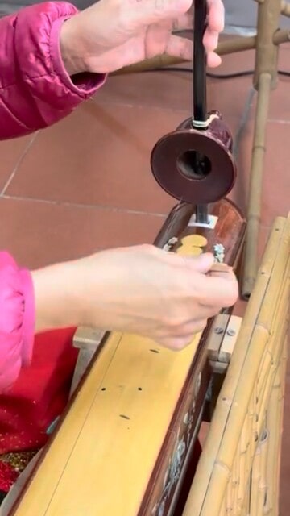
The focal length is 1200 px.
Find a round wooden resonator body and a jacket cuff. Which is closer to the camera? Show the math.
Round wooden resonator body: at (196, 162), depth ≈ 111.8 cm
Jacket cuff: at (27, 316), depth ≈ 100.3 cm
Comparison: 100.3 < 111.8
Closer: jacket cuff
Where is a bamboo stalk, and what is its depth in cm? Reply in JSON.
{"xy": [256, 186], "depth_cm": 177.0}
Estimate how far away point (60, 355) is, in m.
1.18
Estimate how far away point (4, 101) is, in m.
1.24
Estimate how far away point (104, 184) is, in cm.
195.3
